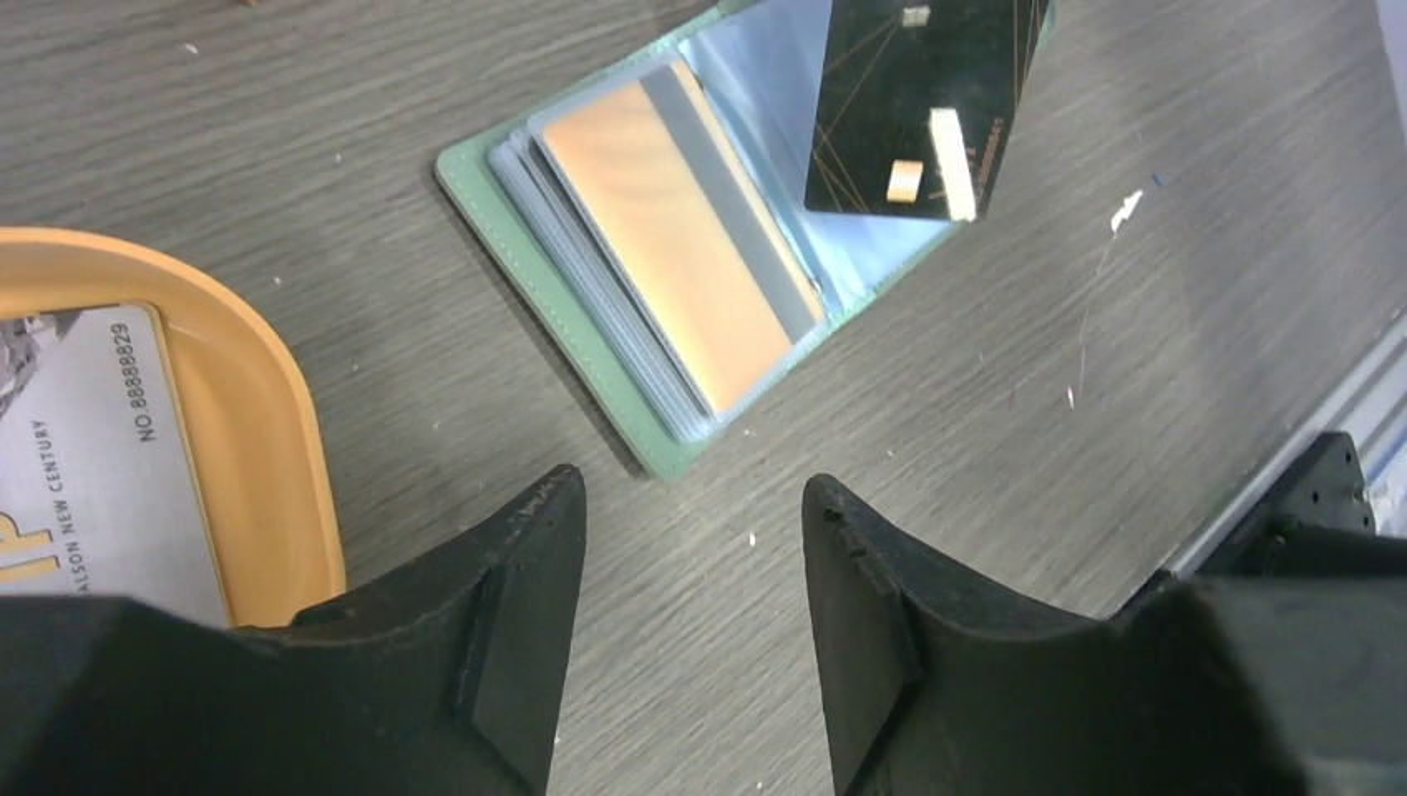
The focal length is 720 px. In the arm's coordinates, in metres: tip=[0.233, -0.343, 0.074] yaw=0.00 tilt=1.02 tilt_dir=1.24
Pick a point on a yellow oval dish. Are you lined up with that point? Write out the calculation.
Yellow oval dish: at (65, 269)
Where the gripper would land, going straight down: (597, 479)
Gap right in the picture ≈ -0.111 m
Gap up in the picture ≈ 0.040 m
Picture right, in the arm's axes = (cos(yaw), sin(yaw)) = (cos(0.00), sin(0.00)) = (1.000, 0.000)
Picture up, in the arm's axes = (-sin(yaw), cos(yaw)) = (0.000, 1.000)
Move = gap right · picture right + gap up · picture up = -0.111 · (1.000, 0.000) + 0.040 · (0.000, 1.000) = (-0.111, 0.040) m
Goal = tip + move = (0.233, -0.343) + (-0.111, 0.040) = (0.122, -0.303) m
Distance to move = √((-0.111)² + 0.040²) = 0.118 m
Lined up (within 0.02 m)? 0.118 ≥ 0.02, so no
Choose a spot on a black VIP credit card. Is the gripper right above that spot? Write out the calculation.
Black VIP credit card: at (925, 58)
Where the gripper would land, going straight down: (597, 479)
Gap right in the picture ≈ 0.068 m
Gap up in the picture ≈ 0.110 m
Picture right, in the arm's axes = (cos(yaw), sin(yaw)) = (cos(0.00), sin(0.00)) = (1.000, 0.000)
Picture up, in the arm's axes = (-sin(yaw), cos(yaw)) = (0.000, 1.000)
Move = gap right · picture right + gap up · picture up = 0.068 · (1.000, 0.000) + 0.110 · (0.000, 1.000) = (0.068, 0.110) m
Goal = tip + move = (0.233, -0.343) + (0.068, 0.110) = (0.301, -0.233) m
Distance to move = √(0.068² + 0.110²) = 0.129 m
Lined up (within 0.02 m)? 0.129 ≥ 0.02, so no
